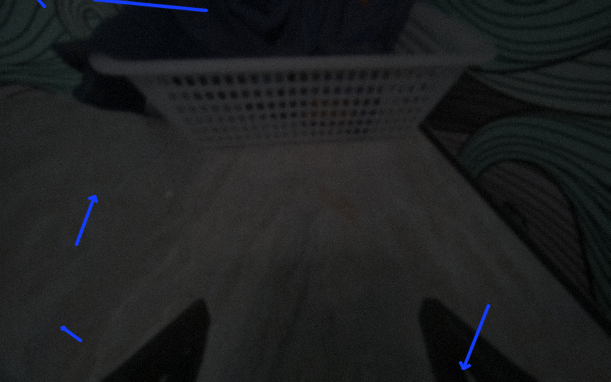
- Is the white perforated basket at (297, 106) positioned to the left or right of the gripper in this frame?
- left
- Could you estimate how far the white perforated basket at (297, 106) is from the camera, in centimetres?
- about 21.3 centimetres
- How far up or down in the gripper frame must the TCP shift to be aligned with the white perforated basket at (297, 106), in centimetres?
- 6.0 centimetres up
